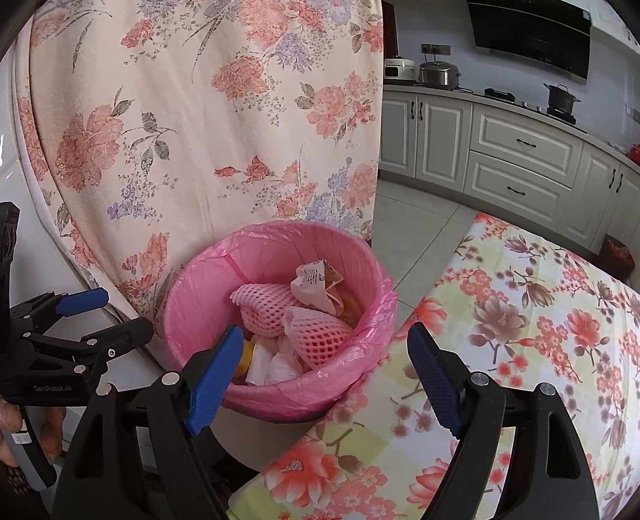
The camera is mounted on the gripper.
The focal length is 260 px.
Taking the surface at (286, 252) as the reference, how far behind it is the surface at (486, 111) in depth?
[A] 37.5 cm
[B] 72.0 cm
[B] 72.0 cm
Is the surface at (537, 203) nearer the camera than the surface at (422, 463) is?
[A] Yes
[B] No
[B] No
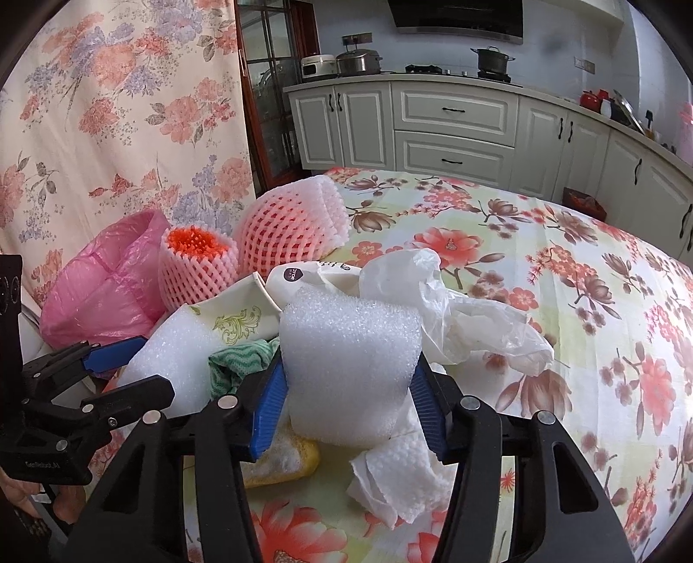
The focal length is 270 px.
Is the surface at (280, 307) nearer the camera than the surface at (250, 367) is?
[A] No
[B] Yes
[A] No
